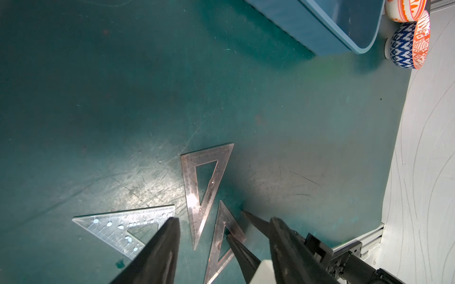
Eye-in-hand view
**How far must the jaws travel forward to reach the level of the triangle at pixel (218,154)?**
0.108 meters

